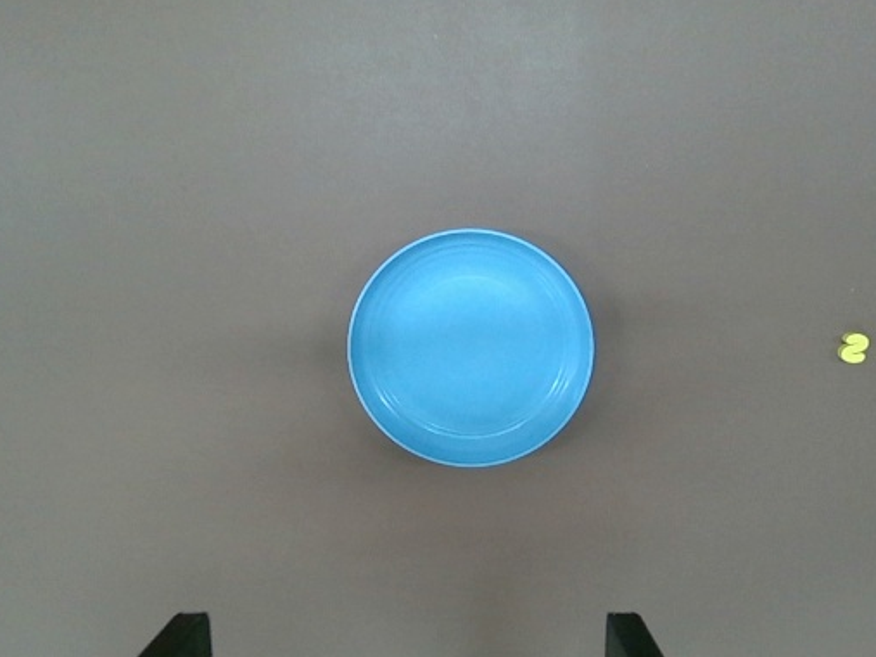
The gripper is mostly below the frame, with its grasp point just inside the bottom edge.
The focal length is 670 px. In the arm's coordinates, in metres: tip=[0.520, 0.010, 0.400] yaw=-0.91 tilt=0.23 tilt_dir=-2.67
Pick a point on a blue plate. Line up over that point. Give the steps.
Blue plate: pixel (472, 331)
Going straight down, the gripper lands at: (460, 297)
Error right in the picture ≈ 0.009 m
Error up in the picture ≈ -0.027 m
Picture right, in the arm's axes = (cos(yaw), sin(yaw)) = (cos(-0.91), sin(-0.91)) = (0.614, -0.790)
Picture up, in the arm's axes = (-sin(yaw), cos(yaw)) = (0.790, 0.614)
Move = error right · picture right + error up · picture up = 0.009 · (0.614, -0.790) + (-0.027) · (0.790, 0.614) = (-0.016, -0.024) m
Goal = tip + move = (0.520, 0.010) + (-0.016, -0.024) = (0.504, -0.014) m
Length of the move = √((-0.016)² + (-0.024)²) = 0.029 m
Lined up already (within 0.02 m)? 0.029 ≥ 0.02, so no
